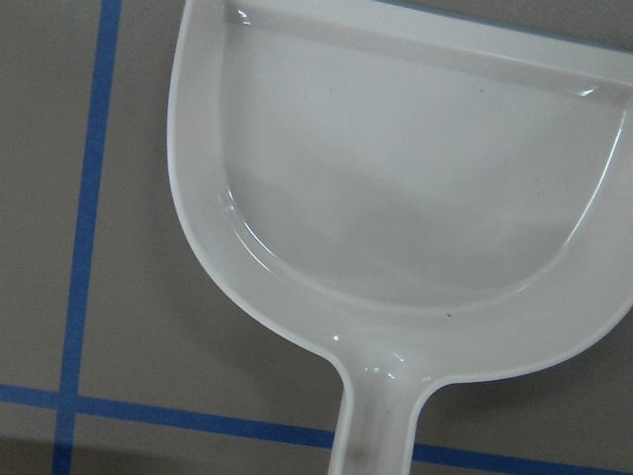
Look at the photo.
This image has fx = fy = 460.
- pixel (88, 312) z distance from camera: 246 mm
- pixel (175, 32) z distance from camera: 233 mm
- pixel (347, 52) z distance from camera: 234 mm
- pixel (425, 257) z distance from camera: 244 mm
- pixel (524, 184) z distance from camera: 241 mm
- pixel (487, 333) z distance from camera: 242 mm
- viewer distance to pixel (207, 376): 249 mm
